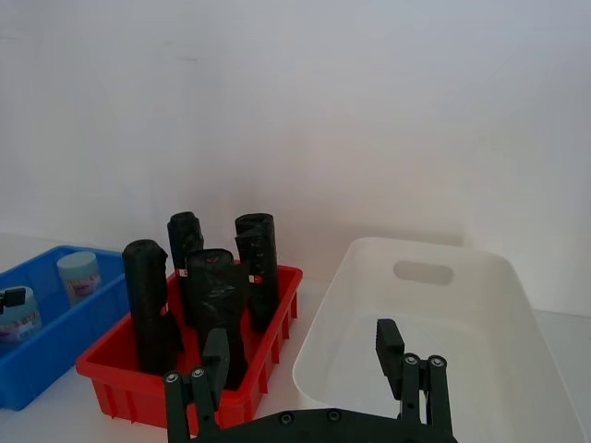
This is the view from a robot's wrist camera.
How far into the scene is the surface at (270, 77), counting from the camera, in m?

Approximately 0.521 m

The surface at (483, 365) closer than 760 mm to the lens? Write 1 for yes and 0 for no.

1

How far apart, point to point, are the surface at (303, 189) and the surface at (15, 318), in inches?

Approximately 16.1 in

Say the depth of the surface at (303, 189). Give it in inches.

Approximately 22.5 in

